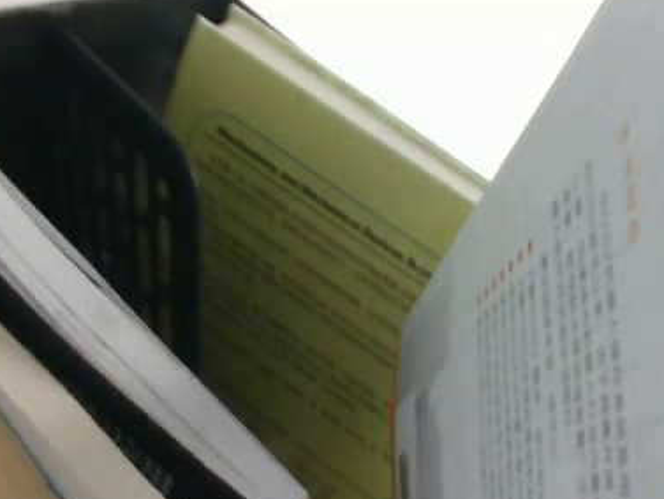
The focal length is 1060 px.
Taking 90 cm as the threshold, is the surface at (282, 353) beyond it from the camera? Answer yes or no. no
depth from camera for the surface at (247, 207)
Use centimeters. roughly 47.5 cm
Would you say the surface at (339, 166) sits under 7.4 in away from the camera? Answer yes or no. no
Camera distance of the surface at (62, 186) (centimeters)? roughly 45.4 cm
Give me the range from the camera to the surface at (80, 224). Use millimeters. roughly 458 mm
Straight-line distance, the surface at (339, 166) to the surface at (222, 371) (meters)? roughly 0.126 m
